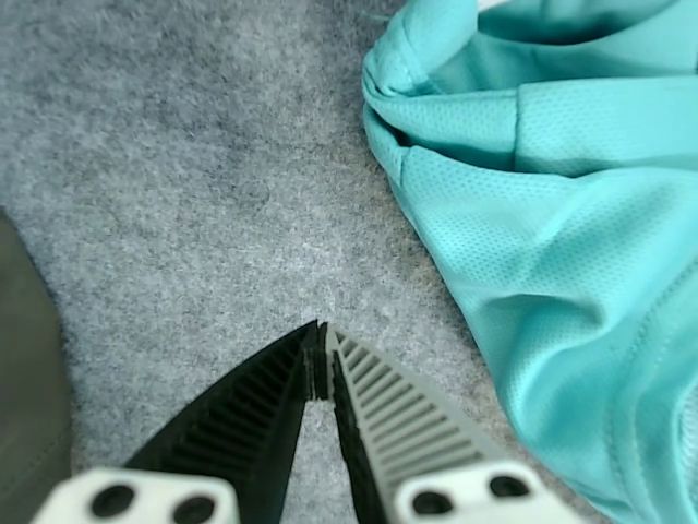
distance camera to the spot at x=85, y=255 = 15.7 centimeters
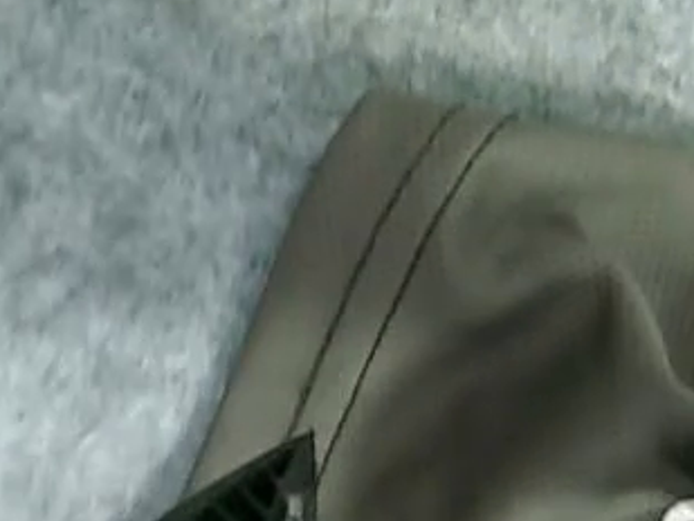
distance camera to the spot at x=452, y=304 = 14.1 centimeters
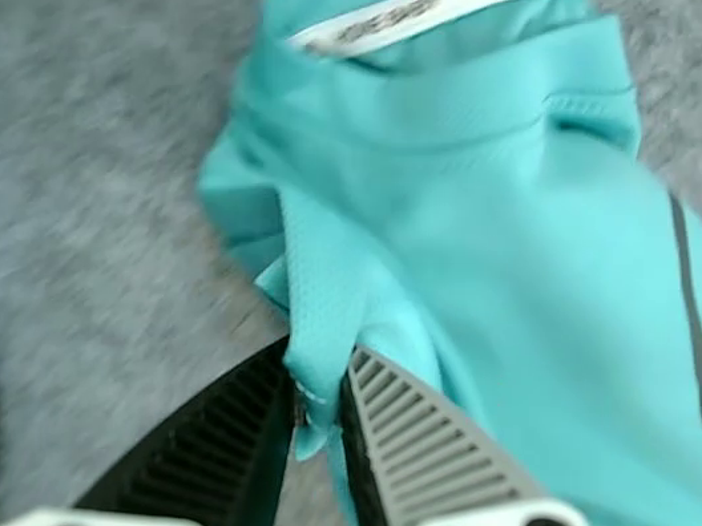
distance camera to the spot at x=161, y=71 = 15.6 centimeters
